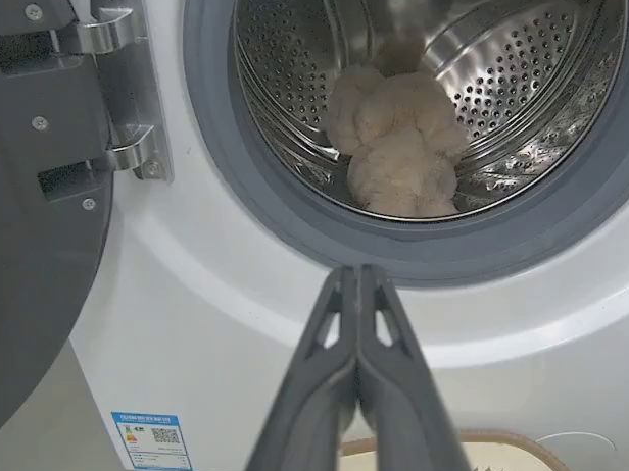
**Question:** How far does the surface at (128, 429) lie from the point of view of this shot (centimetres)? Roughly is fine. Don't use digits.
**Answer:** Fifty-four centimetres.

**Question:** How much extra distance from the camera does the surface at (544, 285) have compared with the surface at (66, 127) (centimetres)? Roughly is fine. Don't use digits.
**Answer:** Eleven centimetres.

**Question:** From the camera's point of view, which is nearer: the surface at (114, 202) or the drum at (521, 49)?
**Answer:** The surface at (114, 202).

